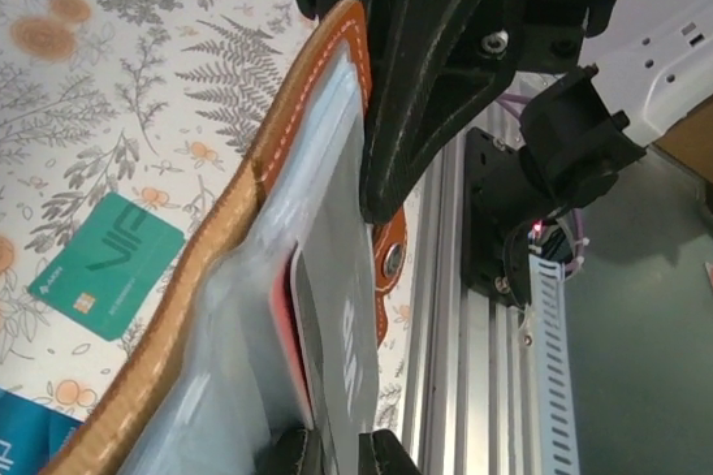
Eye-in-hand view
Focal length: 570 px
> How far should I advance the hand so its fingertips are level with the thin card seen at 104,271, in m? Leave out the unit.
0.22
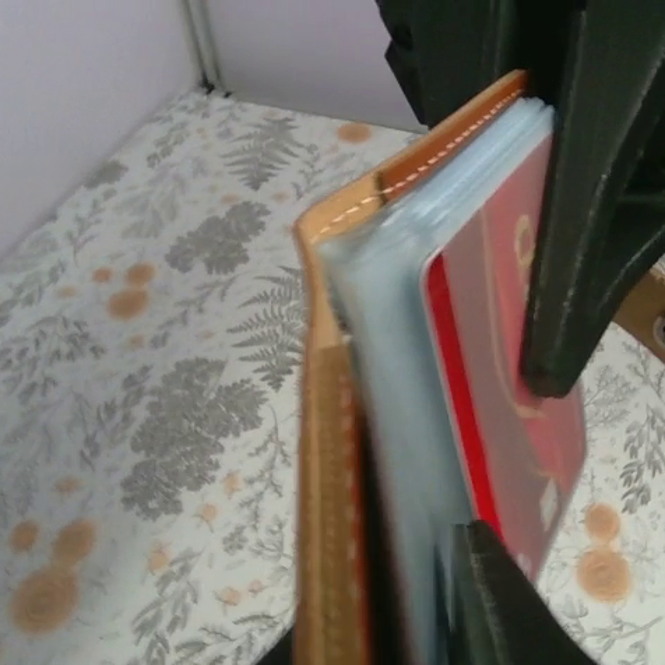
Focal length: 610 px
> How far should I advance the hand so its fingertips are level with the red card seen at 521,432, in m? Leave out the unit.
0.02
